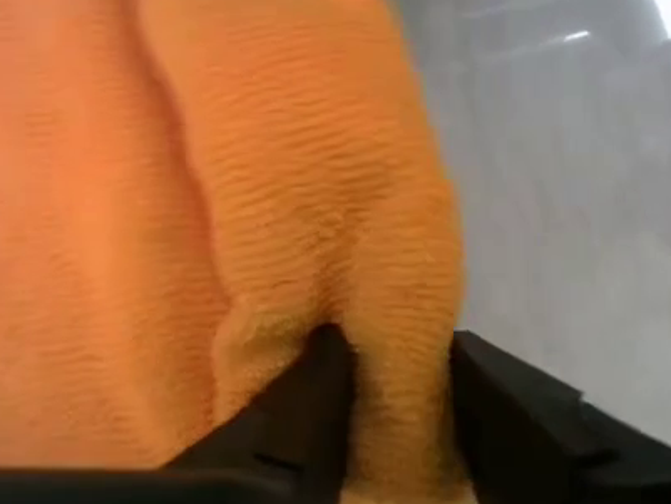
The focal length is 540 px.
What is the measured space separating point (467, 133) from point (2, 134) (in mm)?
100

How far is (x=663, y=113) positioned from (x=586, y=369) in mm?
69

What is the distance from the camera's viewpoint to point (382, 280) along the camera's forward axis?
9.2 centimetres

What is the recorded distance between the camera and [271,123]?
3.68 inches

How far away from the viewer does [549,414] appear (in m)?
0.07

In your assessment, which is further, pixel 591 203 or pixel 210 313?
pixel 591 203

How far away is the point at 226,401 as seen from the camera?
0.313ft

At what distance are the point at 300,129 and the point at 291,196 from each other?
11mm

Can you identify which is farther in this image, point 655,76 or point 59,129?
point 655,76

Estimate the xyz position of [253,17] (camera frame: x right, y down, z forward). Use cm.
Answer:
(-1.5, -4.2, 9.8)

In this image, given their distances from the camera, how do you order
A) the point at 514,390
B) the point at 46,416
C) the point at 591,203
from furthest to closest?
1. the point at 591,203
2. the point at 46,416
3. the point at 514,390

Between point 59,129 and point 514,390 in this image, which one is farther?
point 59,129

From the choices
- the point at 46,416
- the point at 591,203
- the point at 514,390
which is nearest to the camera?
the point at 514,390

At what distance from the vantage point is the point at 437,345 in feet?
0.30

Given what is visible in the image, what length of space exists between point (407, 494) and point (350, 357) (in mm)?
25

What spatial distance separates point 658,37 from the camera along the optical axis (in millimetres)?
140

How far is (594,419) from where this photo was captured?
68 millimetres

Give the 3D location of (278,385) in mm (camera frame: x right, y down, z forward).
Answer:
(-9, 20, 81)

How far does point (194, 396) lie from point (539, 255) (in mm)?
80

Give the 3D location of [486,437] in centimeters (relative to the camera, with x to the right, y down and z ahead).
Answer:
(2.4, 3.0, 8.6)

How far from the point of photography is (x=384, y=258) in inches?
3.64

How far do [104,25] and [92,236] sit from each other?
0.04 meters

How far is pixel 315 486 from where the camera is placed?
2.68 inches
